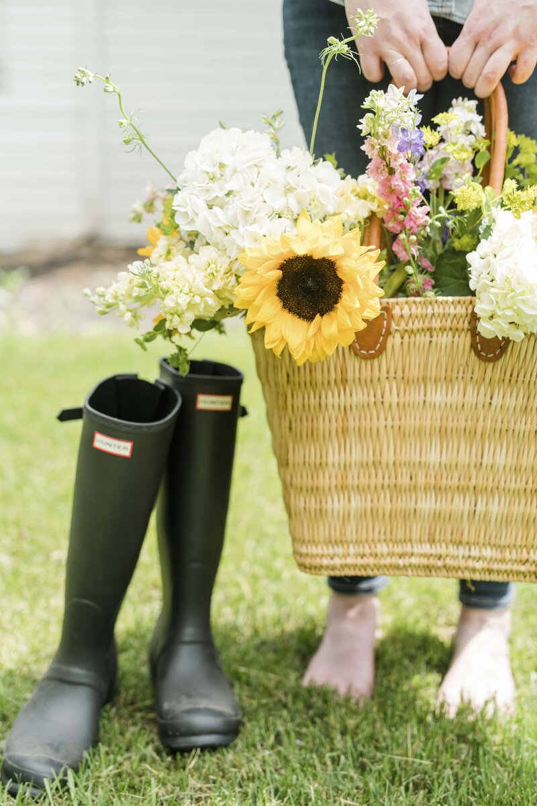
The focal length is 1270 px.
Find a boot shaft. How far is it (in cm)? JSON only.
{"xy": [111, 508], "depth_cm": 129.3}
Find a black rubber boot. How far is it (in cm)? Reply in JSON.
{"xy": [194, 560], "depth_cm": 138.2}
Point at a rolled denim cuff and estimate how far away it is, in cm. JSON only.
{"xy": [358, 584], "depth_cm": 148.8}
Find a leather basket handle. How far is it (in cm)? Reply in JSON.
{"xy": [372, 238], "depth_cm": 122.9}
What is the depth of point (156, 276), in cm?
119.8
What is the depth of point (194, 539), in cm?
138.0
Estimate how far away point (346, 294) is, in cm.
113.4
